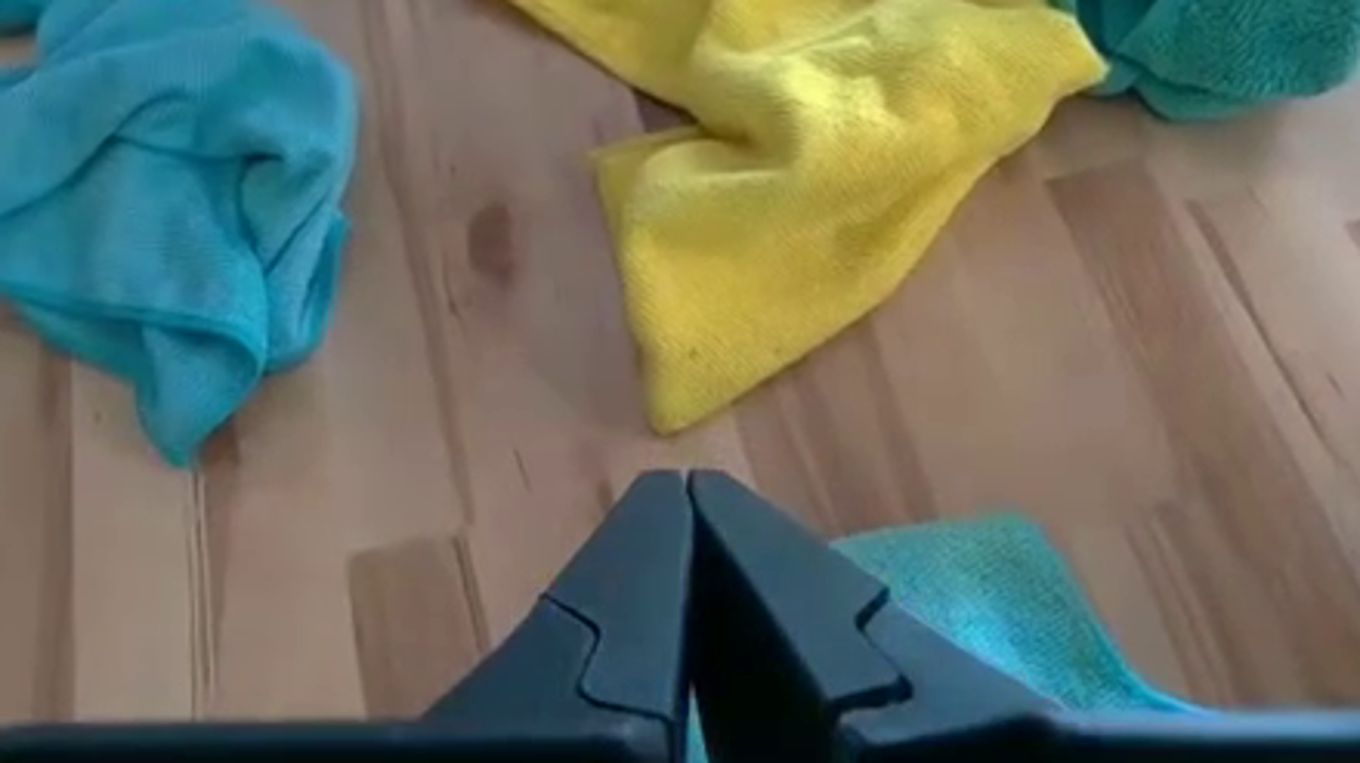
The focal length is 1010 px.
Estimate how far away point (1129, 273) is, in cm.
34.4
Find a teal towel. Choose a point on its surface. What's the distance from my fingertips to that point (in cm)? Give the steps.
Where the fingertips would meet: pixel (695, 513), depth: about 10.9 cm
Teal towel: pixel (125, 171), depth: about 35.4 cm
Ahead = object depth - fingertip depth = 35.4 - 10.9 = 24.5 cm
Right of the fingertips: about -17.8 cm
Down from the fingertips: about -7.9 cm
Straight-line distance = sqrt(ahead^2 + right^2 + down^2) = sqrt(24.5^2 + (-17.8)^2 + (-7.9)^2) = 31.3 cm
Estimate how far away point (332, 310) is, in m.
0.360
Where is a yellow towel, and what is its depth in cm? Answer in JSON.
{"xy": [860, 44], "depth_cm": 33.6}
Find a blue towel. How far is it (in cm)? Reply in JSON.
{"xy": [975, 573], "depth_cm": 28.0}
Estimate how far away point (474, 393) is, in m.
0.342
